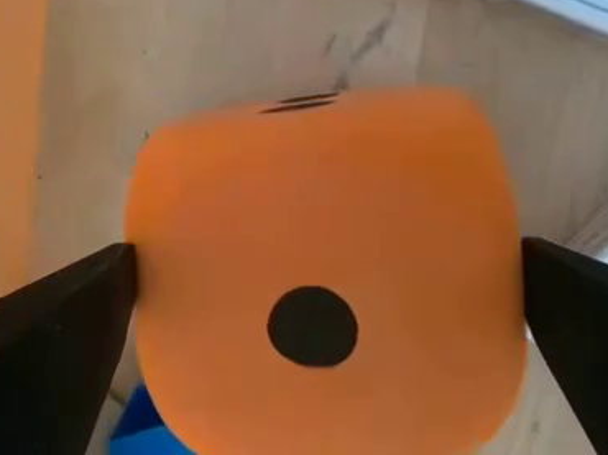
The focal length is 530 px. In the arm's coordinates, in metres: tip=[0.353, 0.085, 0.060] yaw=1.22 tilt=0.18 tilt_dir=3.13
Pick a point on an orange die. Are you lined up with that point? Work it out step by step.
Orange die: pixel (316, 193)
Where the gripper would land: (321, 257)
Error right in the image ≈ -0.001 m
Error up in the image ≈ 0.015 m
Image right, in the arm's axes = (cos(yaw), sin(yaw)) = (cos(1.22), sin(1.22)) = (0.344, 0.939)
Image up, in the arm's axes = (-sin(yaw), cos(yaw)) = (-0.939, 0.344)
Move = error right * image right + error up * image up = -0.001 * (0.344, 0.939) + 0.015 * (-0.939, 0.344) = (-0.014, 0.004) m
New position = tip + move = (0.353, 0.085) + (-0.014, 0.004) = (0.339, 0.089) m
Length of the move = sqrt((-0.014)^2 + 0.004^2) = 0.015 m
Lined up (within 0.02 m)? 0.015 < 0.02, so yes
